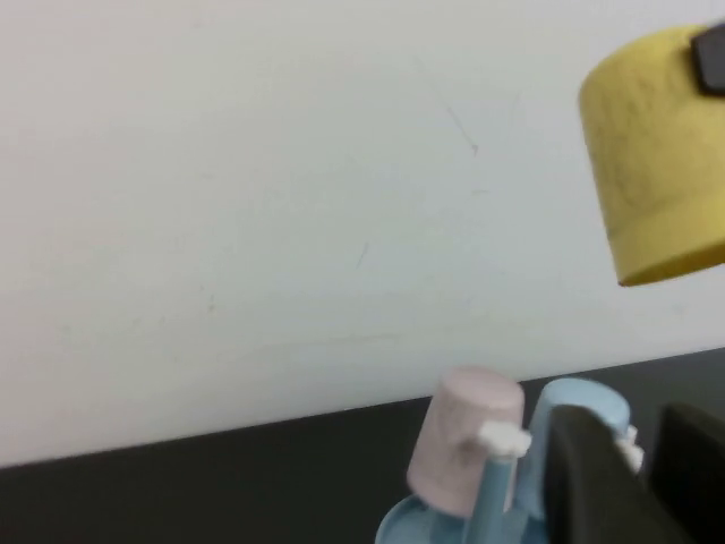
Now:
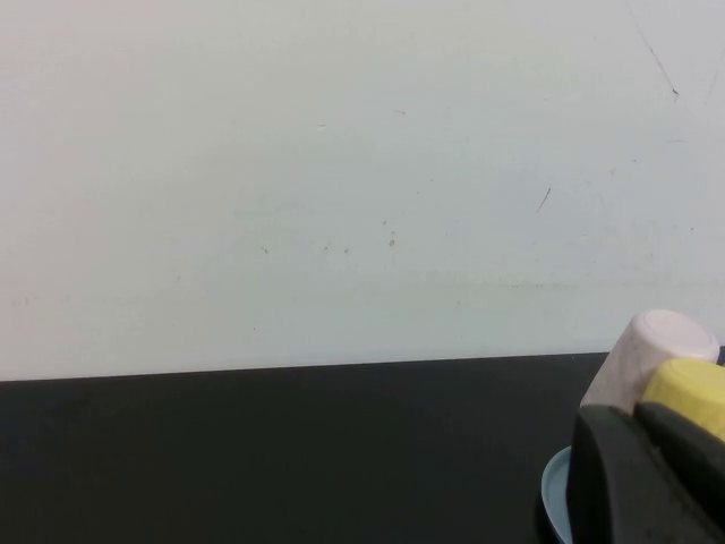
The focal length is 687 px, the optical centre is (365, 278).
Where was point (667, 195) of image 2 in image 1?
[479, 244]
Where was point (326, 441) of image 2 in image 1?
[144, 535]
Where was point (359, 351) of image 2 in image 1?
[184, 425]
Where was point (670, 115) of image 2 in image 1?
[473, 170]
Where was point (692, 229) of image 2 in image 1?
[504, 274]
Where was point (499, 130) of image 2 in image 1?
[313, 190]
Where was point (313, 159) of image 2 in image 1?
[114, 227]
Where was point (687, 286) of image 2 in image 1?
[504, 327]
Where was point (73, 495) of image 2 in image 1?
out of view
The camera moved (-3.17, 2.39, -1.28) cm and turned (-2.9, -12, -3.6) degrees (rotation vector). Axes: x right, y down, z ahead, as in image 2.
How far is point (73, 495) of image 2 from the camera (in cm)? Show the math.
Match in image 1: out of view, so can't triangulate
Depth by eye ≈ 47.6 cm
